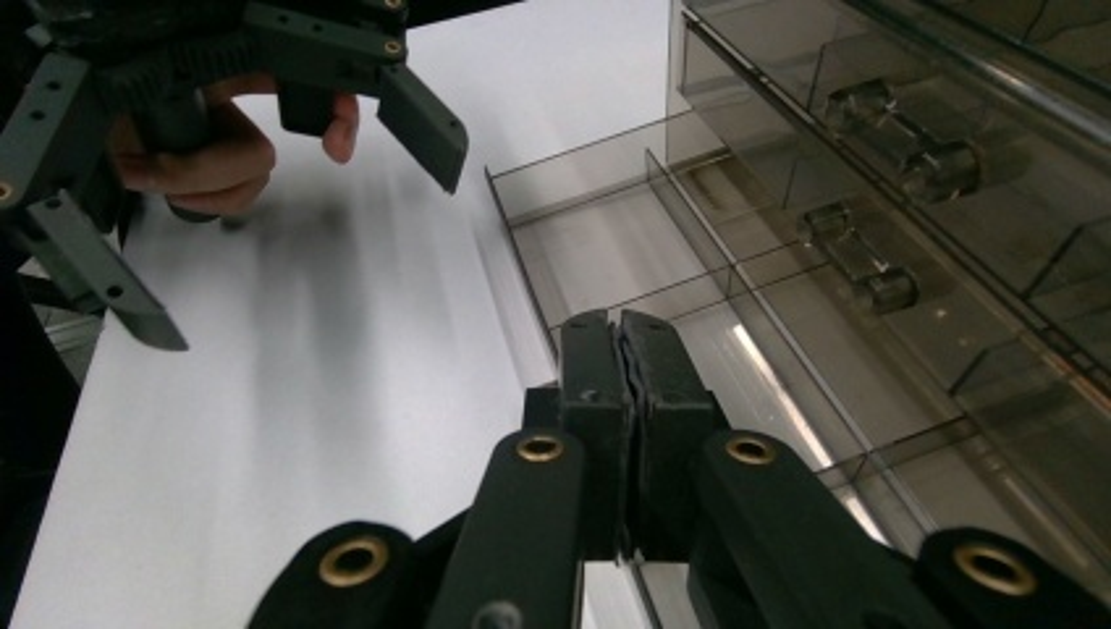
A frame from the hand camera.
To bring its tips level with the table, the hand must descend 6.9cm.
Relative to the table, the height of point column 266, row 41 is 9.3cm.
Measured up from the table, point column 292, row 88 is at 7.5cm.
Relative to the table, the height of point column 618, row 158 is 1.7cm.
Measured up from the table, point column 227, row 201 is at 3.6cm.
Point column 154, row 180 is 5.7cm above the table.
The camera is 16.2cm above the table.
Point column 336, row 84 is 7.6cm above the table.
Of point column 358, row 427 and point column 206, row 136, point column 206, row 136 is higher.
